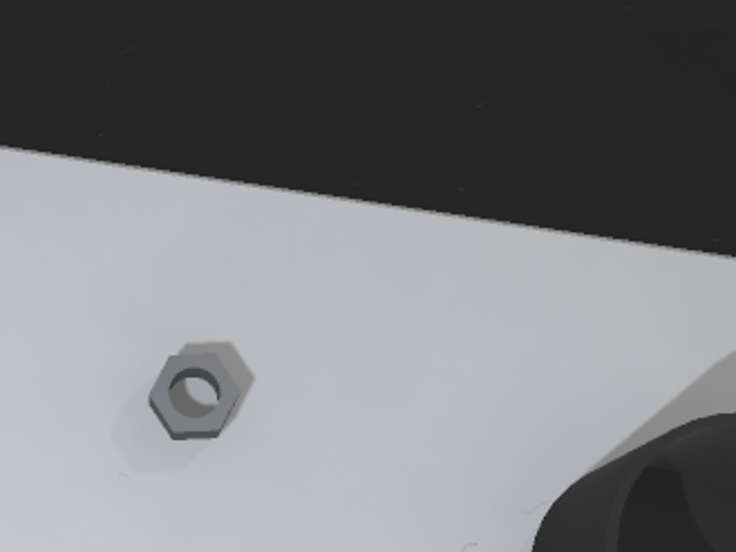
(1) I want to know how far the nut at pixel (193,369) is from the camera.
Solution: 449 mm
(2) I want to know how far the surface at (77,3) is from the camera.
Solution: 1331 mm
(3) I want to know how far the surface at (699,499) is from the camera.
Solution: 471 mm
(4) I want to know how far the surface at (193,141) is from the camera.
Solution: 1307 mm
